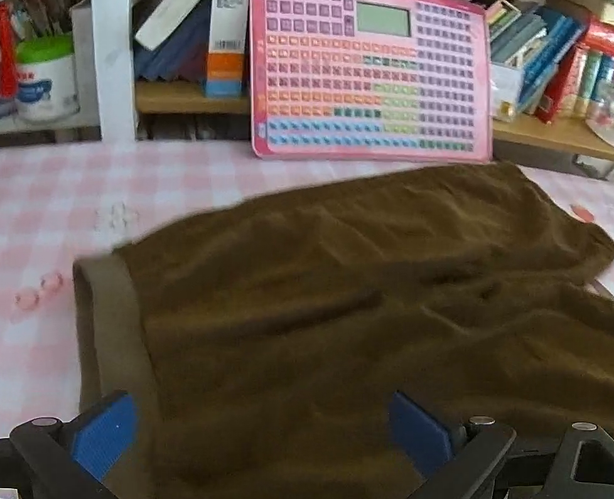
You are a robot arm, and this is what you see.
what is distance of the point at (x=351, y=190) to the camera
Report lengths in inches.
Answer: Approx. 17.3 inches.
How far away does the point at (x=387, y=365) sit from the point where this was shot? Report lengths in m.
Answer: Approx. 0.257 metres.
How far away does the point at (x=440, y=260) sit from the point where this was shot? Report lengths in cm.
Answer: Approx. 32.3 centimetres.
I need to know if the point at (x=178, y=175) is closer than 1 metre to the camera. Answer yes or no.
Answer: Yes.
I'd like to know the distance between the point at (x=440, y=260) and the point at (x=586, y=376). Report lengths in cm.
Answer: Approx. 13.4 centimetres.
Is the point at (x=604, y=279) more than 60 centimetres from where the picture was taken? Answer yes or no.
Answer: No.
